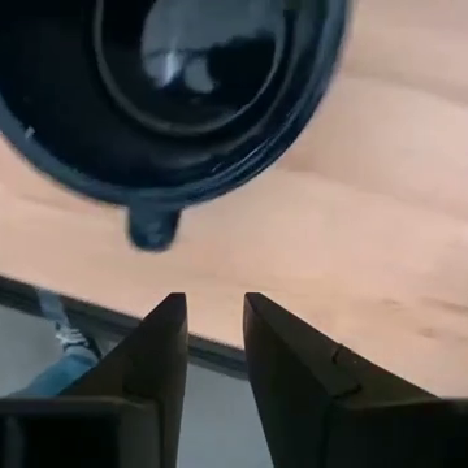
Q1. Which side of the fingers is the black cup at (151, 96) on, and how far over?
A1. 2.4 centimetres to the left.

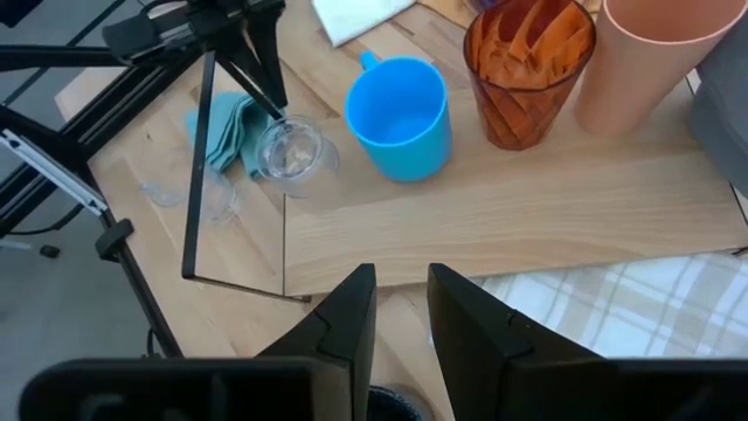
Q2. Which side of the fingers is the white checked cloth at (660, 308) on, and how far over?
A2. 23.0 centimetres to the right.

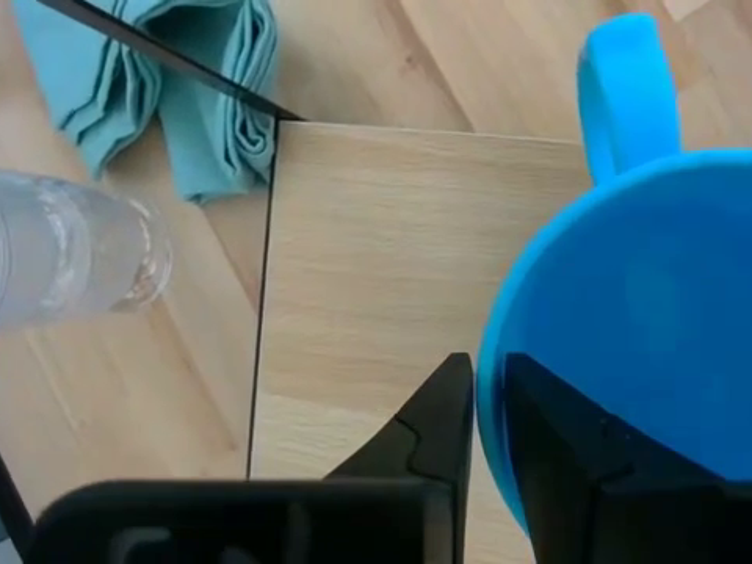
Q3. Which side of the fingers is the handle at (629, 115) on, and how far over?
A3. 2.5 centimetres to the right.

